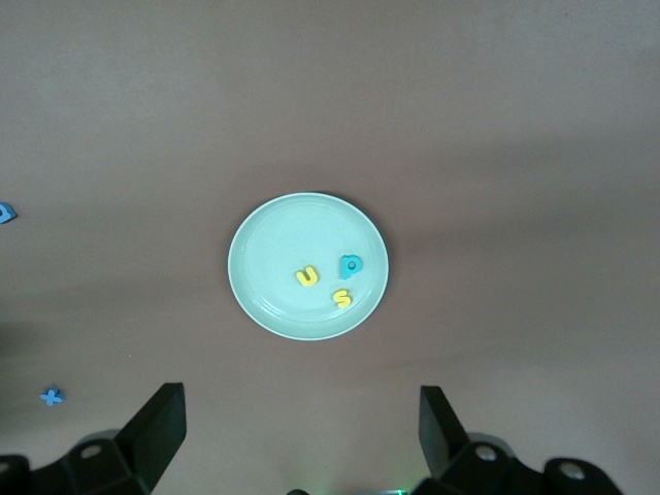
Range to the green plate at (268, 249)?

19.8 inches

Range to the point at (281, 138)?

18.1 inches

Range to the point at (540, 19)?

16.5 inches

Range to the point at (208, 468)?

25.4 inches

